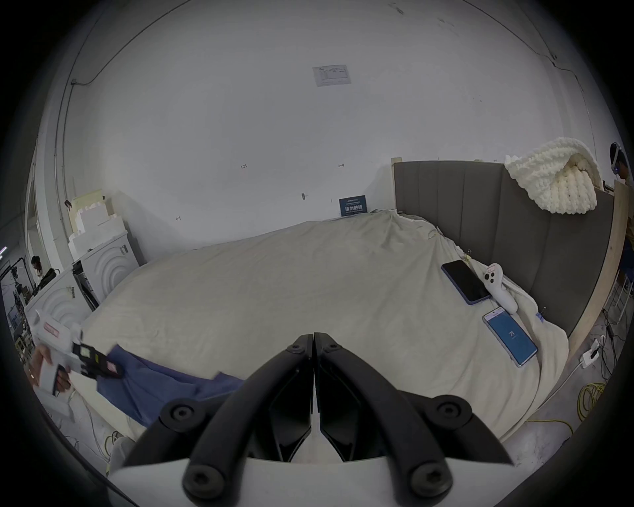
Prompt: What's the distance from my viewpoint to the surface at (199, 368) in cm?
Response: Approximately 31.8 cm.

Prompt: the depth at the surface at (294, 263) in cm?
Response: Approximately 68.9 cm.

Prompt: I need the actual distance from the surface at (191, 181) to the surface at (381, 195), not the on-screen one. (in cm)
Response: Approximately 134.0 cm.

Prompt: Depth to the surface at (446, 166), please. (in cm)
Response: Approximately 51.8 cm.

